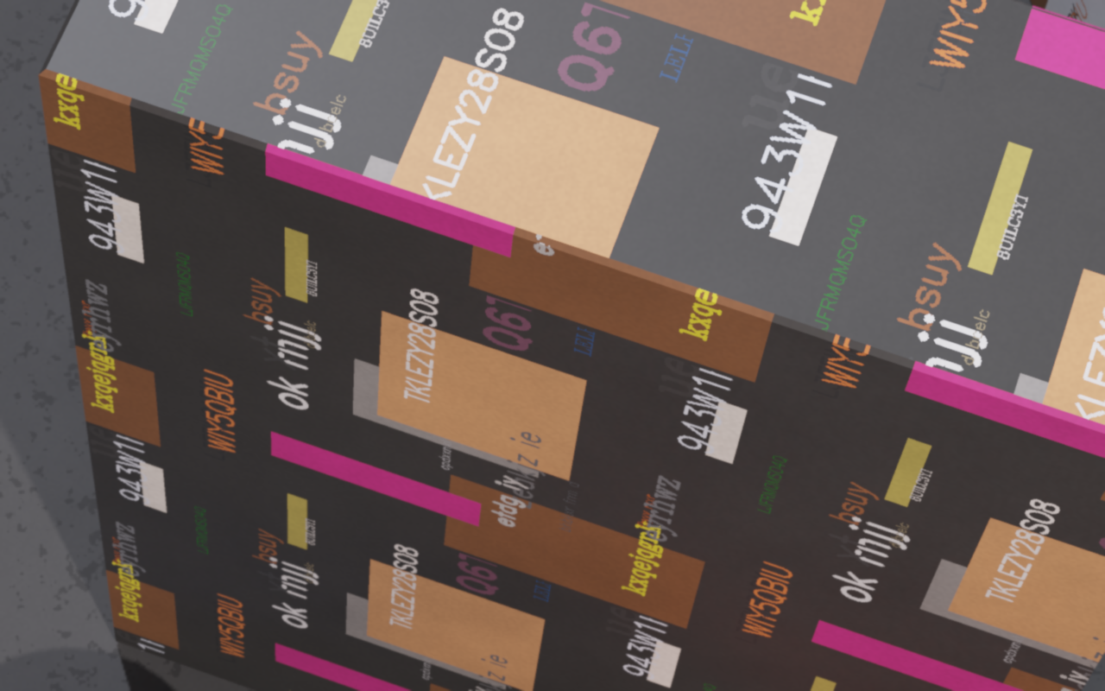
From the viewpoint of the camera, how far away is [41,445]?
632mm

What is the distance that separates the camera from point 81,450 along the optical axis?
24.89 inches

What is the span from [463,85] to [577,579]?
0.355 feet

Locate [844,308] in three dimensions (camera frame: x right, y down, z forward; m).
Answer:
(0.038, -0.005, 0.426)

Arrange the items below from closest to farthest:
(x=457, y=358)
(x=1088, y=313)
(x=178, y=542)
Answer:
(x=1088, y=313)
(x=457, y=358)
(x=178, y=542)

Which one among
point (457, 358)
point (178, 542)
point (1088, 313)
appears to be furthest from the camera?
point (178, 542)

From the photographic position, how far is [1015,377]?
1.390ft

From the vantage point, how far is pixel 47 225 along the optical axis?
2.143 ft

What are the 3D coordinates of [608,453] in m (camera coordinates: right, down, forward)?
(0.008, 0.015, 0.475)

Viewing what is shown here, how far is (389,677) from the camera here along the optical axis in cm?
58.3

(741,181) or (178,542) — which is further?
(178,542)

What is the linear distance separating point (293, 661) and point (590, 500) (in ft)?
0.388

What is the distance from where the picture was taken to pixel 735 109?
439 mm

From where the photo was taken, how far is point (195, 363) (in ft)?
1.628

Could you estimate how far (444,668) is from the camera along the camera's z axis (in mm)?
570

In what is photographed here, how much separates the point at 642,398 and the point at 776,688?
3.52 inches

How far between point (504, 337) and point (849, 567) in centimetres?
6.5

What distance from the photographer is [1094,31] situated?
0.448 meters

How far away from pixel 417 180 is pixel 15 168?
0.804 ft

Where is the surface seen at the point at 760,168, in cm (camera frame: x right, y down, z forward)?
(2.7, -2.3, 43.5)

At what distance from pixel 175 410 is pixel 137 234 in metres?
0.055

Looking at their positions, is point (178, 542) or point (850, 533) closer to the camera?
point (850, 533)

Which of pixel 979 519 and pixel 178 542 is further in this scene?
pixel 178 542
